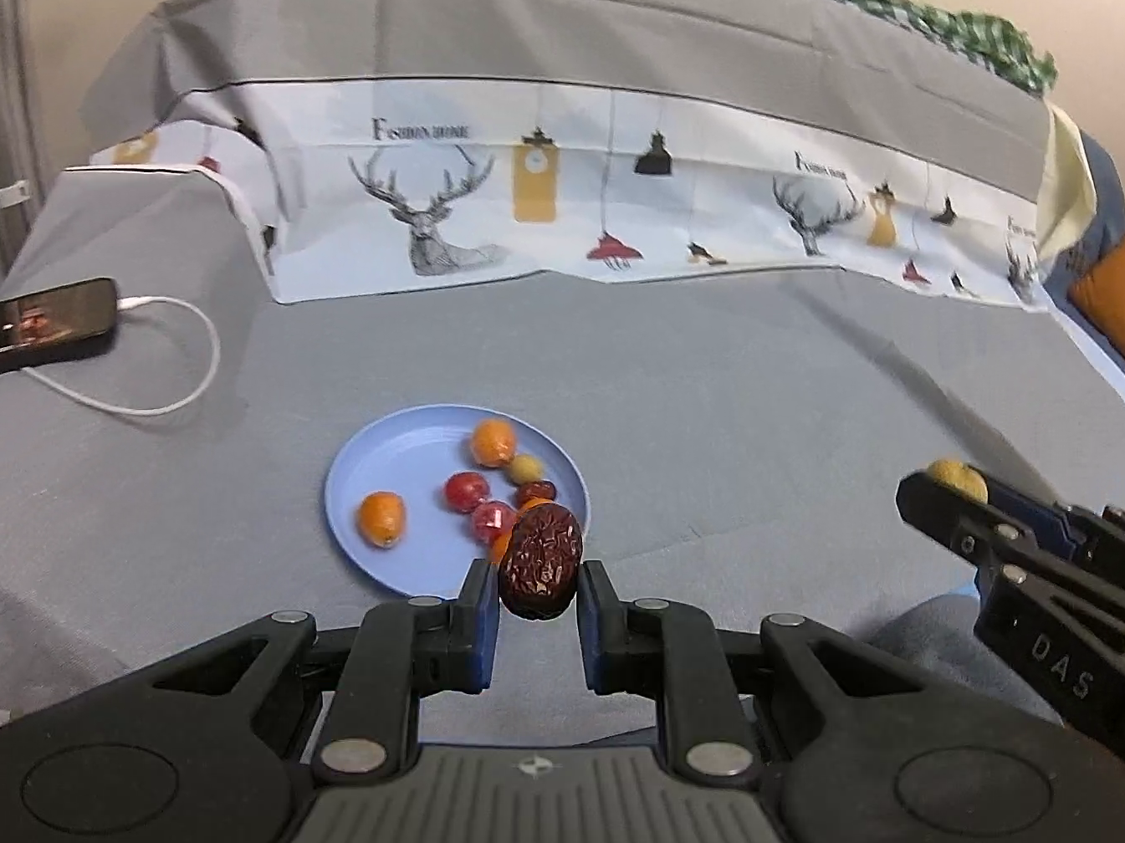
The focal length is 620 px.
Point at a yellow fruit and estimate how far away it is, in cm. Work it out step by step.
Location: (384, 509)
Edges: (381, 492), (381, 547)
Apparent size = 547 − 492 = 55 px
Actual size ≈ 3.9 cm
Distance = focal length × actual size / apparent size = 620 × 3.9 / 55 = 44.0 cm
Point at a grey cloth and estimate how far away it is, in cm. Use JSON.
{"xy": [393, 0], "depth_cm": 61.8}
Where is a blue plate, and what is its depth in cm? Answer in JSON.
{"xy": [407, 452], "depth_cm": 49.3}
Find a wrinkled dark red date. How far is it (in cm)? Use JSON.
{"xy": [538, 574], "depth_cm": 13.8}
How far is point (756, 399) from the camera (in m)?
0.63
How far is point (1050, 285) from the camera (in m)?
1.06
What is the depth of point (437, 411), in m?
0.51
